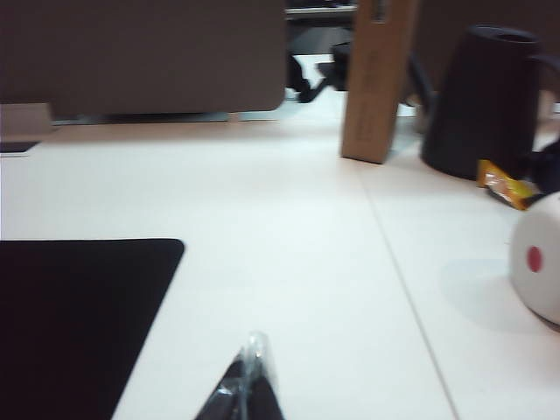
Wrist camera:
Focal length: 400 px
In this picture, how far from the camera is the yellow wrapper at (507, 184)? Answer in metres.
0.467 metres

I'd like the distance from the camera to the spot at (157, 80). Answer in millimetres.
698 millimetres

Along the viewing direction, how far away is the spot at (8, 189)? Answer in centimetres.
51.6 centimetres

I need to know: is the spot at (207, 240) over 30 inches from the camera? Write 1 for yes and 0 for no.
0

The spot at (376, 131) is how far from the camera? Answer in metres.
0.548 metres

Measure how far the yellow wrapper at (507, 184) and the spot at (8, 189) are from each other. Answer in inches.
24.3 inches

